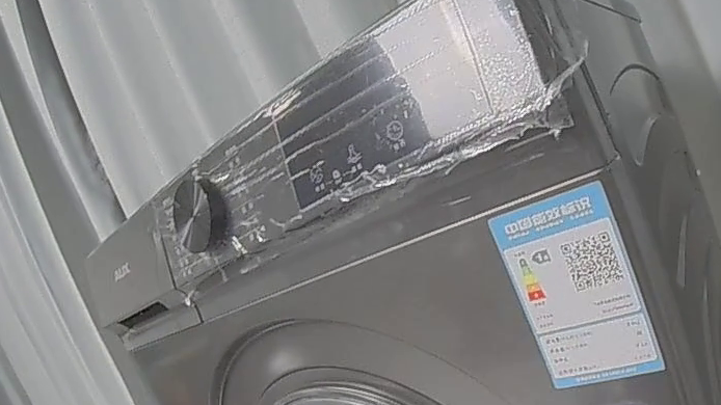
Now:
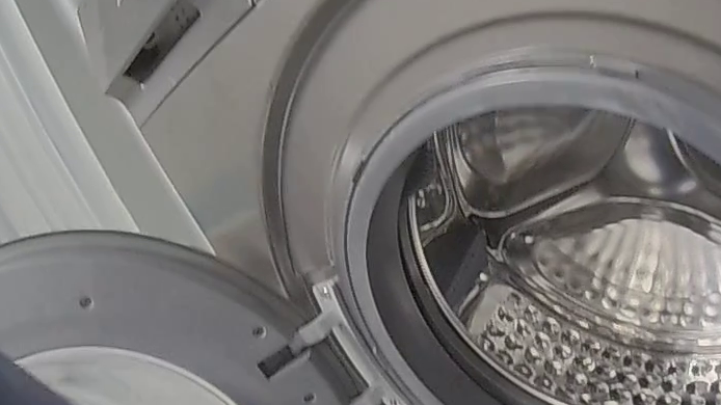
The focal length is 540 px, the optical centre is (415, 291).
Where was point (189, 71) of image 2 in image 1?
[164, 337]
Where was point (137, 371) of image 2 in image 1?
out of view
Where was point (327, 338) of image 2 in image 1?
out of view
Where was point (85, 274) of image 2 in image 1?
out of view
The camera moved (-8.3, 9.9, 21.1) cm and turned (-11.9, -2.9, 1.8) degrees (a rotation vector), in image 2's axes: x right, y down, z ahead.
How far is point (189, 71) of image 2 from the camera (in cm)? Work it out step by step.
In image 1: (164, 337)
Lens distortion: too large to triangulate
Depth by eye ≈ 35.1 cm
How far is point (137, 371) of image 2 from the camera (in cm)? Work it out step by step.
In image 1: out of view, so can't triangulate
Depth by eye ≈ 38.0 cm
